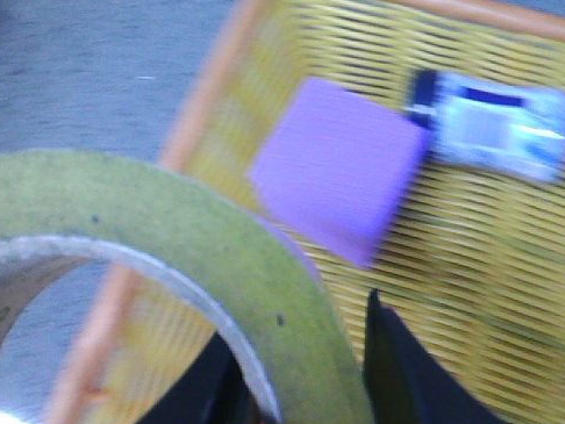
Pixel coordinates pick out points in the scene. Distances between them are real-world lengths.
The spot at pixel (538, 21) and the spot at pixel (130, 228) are 25.4 cm apart.
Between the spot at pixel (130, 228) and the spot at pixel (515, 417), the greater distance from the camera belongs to the spot at pixel (515, 417).
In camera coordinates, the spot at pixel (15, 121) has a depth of 35.3 cm.
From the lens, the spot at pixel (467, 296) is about 29.7 cm away.
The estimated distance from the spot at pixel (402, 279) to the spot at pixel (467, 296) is 3.4 cm.
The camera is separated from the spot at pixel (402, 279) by 30.2 cm.
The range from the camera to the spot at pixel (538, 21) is 27.8 cm.
